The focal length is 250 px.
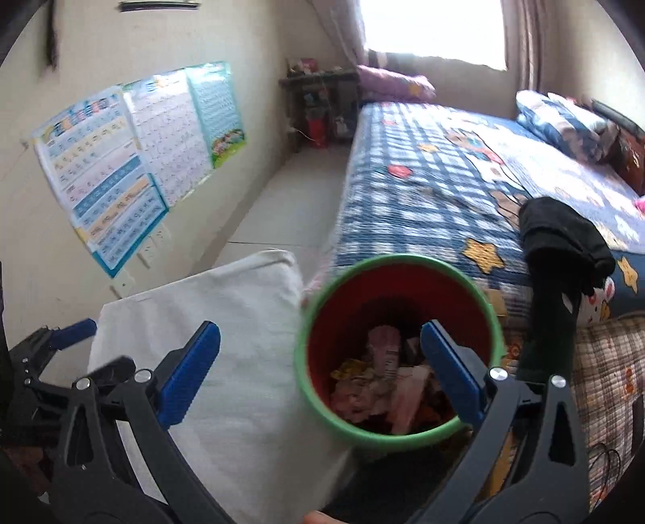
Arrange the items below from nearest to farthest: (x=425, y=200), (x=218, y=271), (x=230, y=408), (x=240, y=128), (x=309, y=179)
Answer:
(x=230, y=408) < (x=218, y=271) < (x=425, y=200) < (x=240, y=128) < (x=309, y=179)

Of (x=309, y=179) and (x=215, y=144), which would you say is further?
(x=309, y=179)

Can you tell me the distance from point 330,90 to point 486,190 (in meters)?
1.985

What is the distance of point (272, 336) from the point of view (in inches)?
15.27

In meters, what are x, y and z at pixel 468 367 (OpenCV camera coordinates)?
(0.055, 0.042, 0.073)

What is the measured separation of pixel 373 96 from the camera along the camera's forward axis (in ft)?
5.411

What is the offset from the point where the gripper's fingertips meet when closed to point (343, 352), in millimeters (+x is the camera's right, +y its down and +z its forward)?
(35, 124, 247)

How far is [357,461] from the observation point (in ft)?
0.753

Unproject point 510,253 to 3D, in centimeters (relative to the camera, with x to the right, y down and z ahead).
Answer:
(38.5, 0.1, 39.4)

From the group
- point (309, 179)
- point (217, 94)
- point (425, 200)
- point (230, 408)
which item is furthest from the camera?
point (309, 179)

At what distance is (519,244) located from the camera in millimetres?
414

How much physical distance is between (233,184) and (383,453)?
144.5 cm

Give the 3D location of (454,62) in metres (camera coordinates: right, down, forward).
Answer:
(1.256, -1.801, 1.554)

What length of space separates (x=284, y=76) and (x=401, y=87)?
1066 millimetres

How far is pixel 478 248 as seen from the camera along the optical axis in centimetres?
41.7

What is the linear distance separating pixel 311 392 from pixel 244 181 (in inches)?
58.03

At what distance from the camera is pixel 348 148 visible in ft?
6.932

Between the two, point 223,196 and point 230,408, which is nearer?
point 230,408

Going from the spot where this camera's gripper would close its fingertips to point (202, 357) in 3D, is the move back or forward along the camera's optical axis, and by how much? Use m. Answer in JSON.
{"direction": "back", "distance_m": 0.036}

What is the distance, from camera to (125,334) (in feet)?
1.320

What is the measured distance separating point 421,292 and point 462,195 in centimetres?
37.4

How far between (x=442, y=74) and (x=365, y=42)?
77.9 cm

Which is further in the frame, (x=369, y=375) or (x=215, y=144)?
(x=215, y=144)

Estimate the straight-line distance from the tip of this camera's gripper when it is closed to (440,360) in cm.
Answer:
6.4

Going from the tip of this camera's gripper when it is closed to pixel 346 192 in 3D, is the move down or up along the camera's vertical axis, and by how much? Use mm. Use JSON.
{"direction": "up", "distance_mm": 193}

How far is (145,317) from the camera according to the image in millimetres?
437

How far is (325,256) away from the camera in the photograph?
19.20 inches
